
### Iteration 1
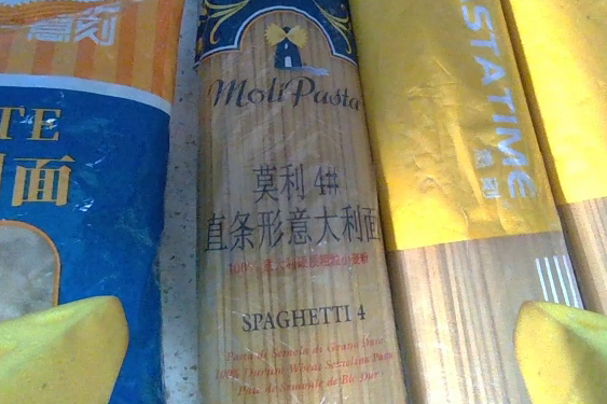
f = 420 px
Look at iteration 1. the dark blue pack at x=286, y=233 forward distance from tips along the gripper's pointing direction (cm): 6.1

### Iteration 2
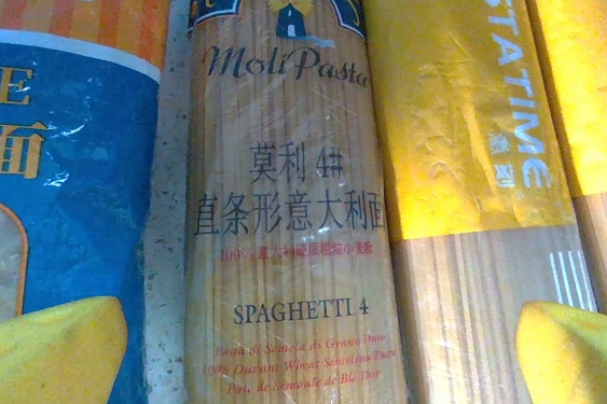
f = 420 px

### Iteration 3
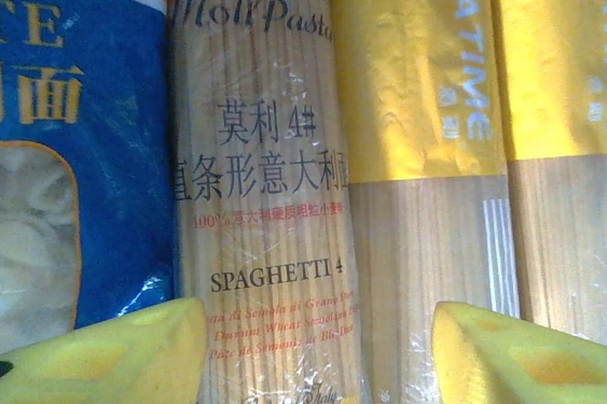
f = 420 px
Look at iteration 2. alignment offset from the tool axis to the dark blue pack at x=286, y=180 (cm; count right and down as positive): (-1.2, -0.3)
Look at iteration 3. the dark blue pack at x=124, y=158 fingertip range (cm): 7.6
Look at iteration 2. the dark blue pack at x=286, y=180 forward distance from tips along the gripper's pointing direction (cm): 6.1
